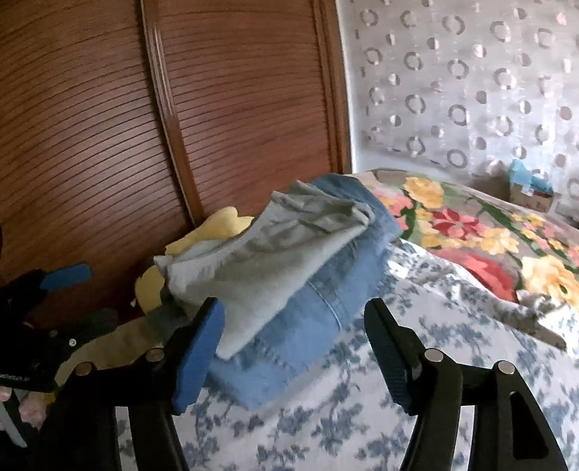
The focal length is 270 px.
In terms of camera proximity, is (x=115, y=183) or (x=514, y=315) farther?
(x=115, y=183)

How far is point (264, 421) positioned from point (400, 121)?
1975mm

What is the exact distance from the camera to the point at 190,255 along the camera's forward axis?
29.8cm

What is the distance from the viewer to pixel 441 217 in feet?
2.85

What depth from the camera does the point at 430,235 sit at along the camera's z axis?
80.4 centimetres

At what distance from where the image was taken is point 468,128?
1371 millimetres

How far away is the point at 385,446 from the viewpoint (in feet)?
0.58

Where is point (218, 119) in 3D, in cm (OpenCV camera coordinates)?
(-21.4, -35.2, 75.7)

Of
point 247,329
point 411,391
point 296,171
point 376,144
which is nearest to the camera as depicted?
point 411,391

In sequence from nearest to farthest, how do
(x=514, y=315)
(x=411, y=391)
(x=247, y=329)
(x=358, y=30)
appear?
(x=411, y=391) → (x=247, y=329) → (x=514, y=315) → (x=358, y=30)

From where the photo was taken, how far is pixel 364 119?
192.7 cm

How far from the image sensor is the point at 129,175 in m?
0.63

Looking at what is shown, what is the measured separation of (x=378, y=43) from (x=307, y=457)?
211.6 cm

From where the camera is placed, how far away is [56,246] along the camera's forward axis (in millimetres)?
517

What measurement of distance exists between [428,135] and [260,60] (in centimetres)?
134.1

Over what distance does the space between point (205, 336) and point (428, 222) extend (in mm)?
920

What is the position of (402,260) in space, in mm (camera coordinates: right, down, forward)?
(315, 67, 715)

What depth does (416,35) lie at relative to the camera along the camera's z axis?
4.191 feet

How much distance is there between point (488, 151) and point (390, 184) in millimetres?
946

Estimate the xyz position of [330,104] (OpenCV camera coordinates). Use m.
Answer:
(0.176, -0.566, 1.083)

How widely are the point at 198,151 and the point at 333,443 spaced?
30.20 inches

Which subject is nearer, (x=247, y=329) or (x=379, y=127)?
(x=247, y=329)

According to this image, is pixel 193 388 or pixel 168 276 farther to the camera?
pixel 168 276
